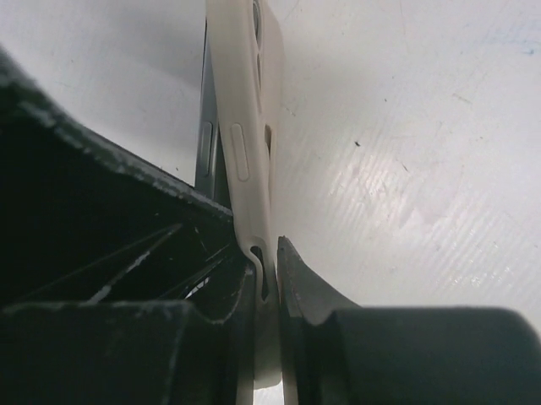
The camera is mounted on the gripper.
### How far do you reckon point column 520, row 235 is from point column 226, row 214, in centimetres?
Approx. 16.1 centimetres

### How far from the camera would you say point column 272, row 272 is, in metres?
Approx. 0.119 metres

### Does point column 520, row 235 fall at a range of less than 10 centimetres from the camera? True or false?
False

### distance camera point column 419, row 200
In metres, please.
Approx. 0.176 metres

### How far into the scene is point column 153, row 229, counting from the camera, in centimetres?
Approx. 9.1 centimetres

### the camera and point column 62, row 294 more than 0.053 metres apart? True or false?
True

